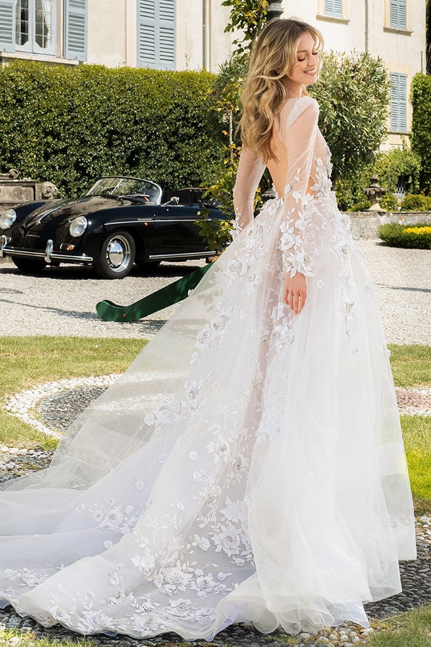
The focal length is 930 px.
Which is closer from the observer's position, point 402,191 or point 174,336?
point 174,336

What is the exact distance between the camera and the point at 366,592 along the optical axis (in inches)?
110

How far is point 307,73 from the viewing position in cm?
318

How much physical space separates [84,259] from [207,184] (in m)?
3.54

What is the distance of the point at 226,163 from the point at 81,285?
12.8ft

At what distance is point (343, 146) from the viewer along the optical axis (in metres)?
15.8

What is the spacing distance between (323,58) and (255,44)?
45.5ft

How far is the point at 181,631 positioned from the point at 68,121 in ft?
47.6

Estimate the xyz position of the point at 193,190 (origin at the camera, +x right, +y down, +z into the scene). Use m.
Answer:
(-0.32, -1.90, 13.27)

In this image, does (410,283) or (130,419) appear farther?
(410,283)

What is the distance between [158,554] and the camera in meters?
2.99

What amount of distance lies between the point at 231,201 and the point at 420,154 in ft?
63.7

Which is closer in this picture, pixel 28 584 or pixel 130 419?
pixel 28 584

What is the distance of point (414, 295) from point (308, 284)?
29.4 ft

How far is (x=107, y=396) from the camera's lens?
379cm

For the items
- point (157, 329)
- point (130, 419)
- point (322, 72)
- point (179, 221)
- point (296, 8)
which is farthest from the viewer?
point (296, 8)

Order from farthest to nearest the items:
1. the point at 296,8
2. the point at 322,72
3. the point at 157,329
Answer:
the point at 296,8, the point at 322,72, the point at 157,329

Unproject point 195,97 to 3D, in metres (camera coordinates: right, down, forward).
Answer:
(-0.38, -4.37, 17.91)

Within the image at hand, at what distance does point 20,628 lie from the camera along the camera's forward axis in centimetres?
275

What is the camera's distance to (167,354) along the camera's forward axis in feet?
11.9

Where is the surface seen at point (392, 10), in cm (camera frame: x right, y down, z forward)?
(500, -885, 2624)

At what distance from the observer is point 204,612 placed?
111 inches

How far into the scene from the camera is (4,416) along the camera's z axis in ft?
17.4
